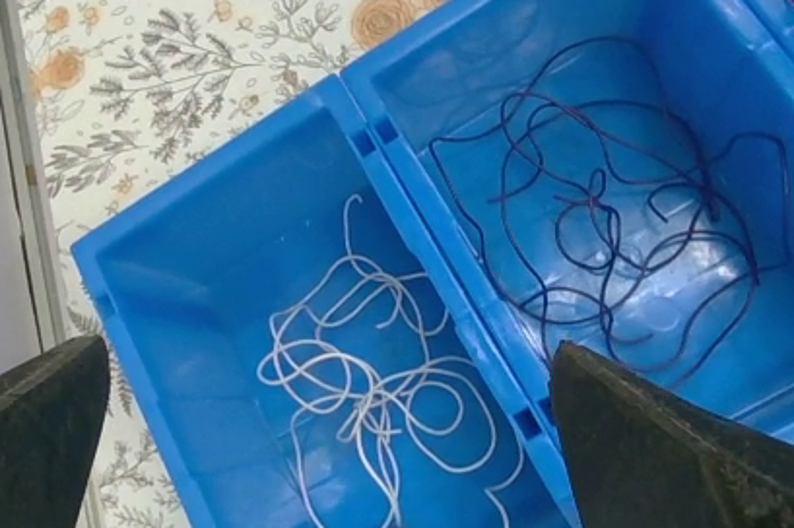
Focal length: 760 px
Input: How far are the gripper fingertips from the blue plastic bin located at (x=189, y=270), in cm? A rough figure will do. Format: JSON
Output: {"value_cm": 29}
